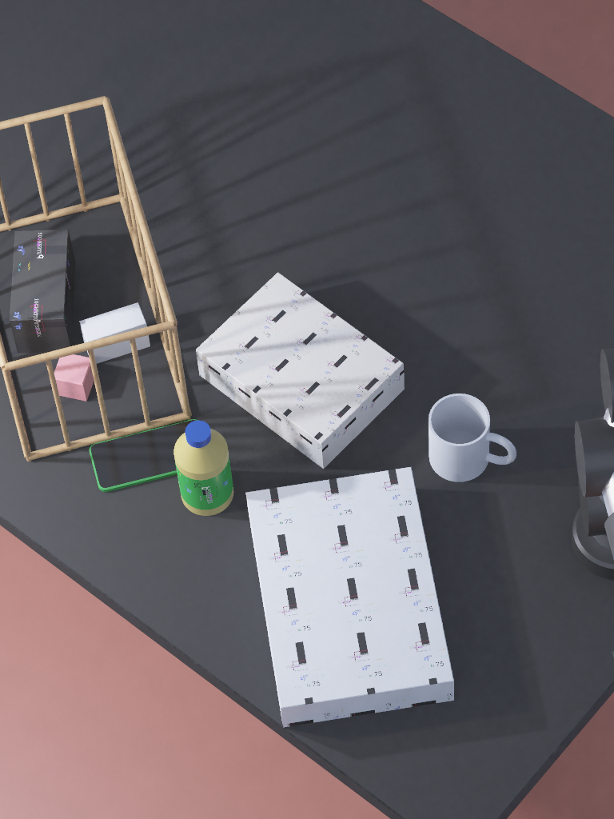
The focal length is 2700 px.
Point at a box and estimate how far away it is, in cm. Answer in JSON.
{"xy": [301, 369], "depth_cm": 331.4}
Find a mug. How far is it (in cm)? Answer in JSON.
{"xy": [463, 438], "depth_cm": 331.9}
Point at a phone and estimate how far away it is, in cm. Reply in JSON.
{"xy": [137, 457], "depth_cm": 332.2}
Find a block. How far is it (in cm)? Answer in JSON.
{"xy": [74, 377], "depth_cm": 334.8}
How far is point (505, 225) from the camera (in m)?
3.487
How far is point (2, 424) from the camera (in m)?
3.365
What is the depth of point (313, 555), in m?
3.188
